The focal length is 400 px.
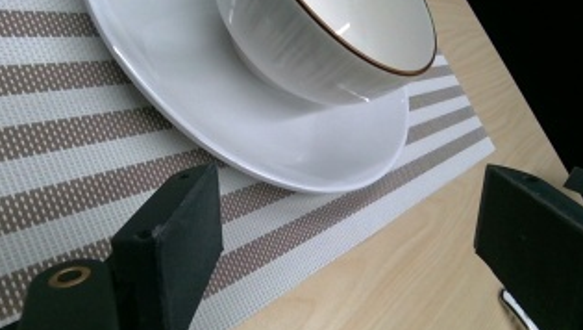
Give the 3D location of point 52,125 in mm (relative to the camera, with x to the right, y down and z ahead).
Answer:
(-82, -14, 143)

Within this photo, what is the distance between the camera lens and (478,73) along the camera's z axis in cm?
42.8

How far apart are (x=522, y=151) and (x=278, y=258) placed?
353 millimetres

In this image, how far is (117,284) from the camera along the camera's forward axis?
0.224ft

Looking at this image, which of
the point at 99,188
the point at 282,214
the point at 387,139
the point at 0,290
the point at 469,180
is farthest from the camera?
the point at 469,180

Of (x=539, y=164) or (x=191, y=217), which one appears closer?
(x=191, y=217)

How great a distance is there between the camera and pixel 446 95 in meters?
0.352

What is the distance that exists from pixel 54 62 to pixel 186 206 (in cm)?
10.9

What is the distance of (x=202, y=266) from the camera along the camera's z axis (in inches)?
3.55

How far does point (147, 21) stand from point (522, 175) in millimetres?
159

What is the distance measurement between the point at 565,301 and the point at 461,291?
19.3 centimetres

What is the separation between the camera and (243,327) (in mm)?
155

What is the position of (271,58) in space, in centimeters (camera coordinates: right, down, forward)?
(-0.8, -4.3, 16.5)

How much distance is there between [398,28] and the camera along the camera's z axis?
21.2 centimetres

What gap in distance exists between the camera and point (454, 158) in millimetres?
313

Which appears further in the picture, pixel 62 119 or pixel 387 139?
pixel 387 139

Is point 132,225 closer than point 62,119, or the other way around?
point 132,225

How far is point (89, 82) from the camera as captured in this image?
15.8 centimetres

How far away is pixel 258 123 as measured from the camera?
192 millimetres

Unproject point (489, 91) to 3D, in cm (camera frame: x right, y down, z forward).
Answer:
(21.7, -8.0, 42.7)

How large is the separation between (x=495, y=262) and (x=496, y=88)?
413 mm

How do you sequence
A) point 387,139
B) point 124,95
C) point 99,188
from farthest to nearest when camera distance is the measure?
point 387,139 → point 124,95 → point 99,188

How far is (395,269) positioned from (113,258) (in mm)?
178
